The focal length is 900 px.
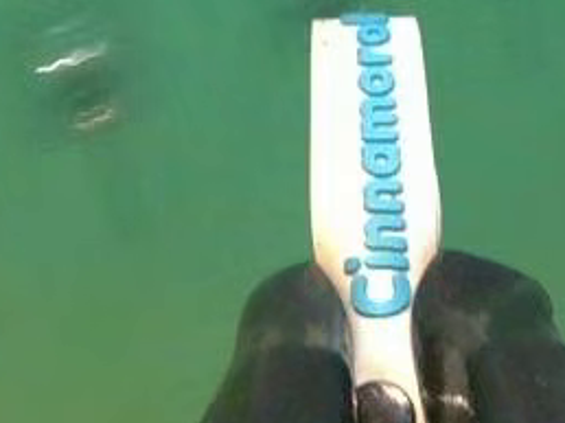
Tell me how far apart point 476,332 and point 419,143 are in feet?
0.12

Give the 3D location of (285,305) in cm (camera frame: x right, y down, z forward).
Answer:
(0.0, 0.9, 8.5)

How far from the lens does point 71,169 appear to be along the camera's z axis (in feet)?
1.16

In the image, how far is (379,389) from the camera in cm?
8.6

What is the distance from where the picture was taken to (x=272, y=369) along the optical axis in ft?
0.24

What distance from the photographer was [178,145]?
1.201 ft

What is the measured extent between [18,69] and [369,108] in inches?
9.66

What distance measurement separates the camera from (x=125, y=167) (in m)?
0.36

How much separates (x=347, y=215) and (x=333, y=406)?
0.04 meters

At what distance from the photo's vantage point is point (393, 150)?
11.0 centimetres

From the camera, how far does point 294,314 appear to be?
8.3cm

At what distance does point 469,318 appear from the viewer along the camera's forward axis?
0.08 m

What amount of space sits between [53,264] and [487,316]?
0.31 m

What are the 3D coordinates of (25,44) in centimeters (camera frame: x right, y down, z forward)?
(-9.4, -6.1, 32.9)

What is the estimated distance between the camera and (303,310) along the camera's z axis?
0.08 metres

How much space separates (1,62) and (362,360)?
0.27 m

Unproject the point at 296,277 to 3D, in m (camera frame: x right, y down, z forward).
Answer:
(0.002, 0.007, 0.093)

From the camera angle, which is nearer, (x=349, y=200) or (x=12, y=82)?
(x=349, y=200)
